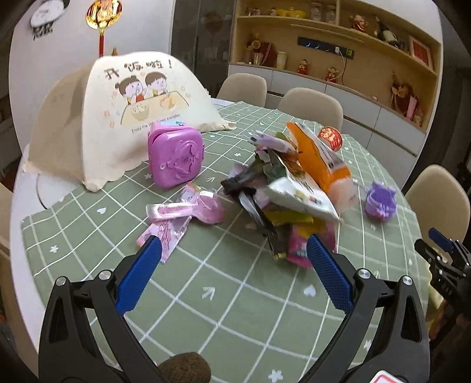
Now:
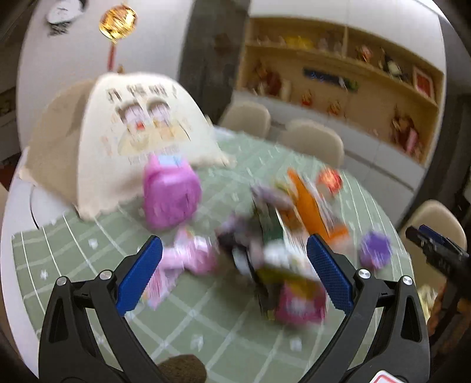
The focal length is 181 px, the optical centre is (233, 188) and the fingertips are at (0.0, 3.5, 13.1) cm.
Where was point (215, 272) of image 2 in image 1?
[223, 221]
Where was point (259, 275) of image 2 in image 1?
[267, 215]
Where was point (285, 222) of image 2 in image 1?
[287, 166]
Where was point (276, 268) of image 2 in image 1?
[283, 200]
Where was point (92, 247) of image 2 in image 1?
[101, 214]
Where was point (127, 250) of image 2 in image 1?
[136, 211]
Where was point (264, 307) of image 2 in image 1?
[275, 249]
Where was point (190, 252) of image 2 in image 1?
[198, 205]
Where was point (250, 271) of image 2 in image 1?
[258, 213]
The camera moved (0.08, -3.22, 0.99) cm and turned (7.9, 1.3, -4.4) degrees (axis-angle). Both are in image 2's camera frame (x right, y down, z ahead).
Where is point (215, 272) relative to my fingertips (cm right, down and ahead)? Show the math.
In image 1: (223, 221)
Lens distortion: too large to triangulate
Depth by eye ≈ 20.5 cm
Right of the camera ≈ -2.2 cm
Down from the camera ≈ 10.4 cm
From the fingertips = (right, down, depth) - fingertips = (-2.2, 10.4, 20.5) - (0.0, 3.5, 13.1) = (-2.2, 6.9, 7.4) cm
Between the fingers? no
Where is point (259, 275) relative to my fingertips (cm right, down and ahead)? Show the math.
In image 1: (267, 215)
Lens distortion: too large to triangulate
Depth by eye ≈ 16.9 cm
Right of the camera ≈ 2.7 cm
Down from the camera ≈ 8.9 cm
From the fingertips = (right, down, depth) - fingertips = (2.7, 8.9, 16.9) - (0.0, 3.5, 13.1) = (2.7, 5.4, 3.8) cm
Between the fingers? no
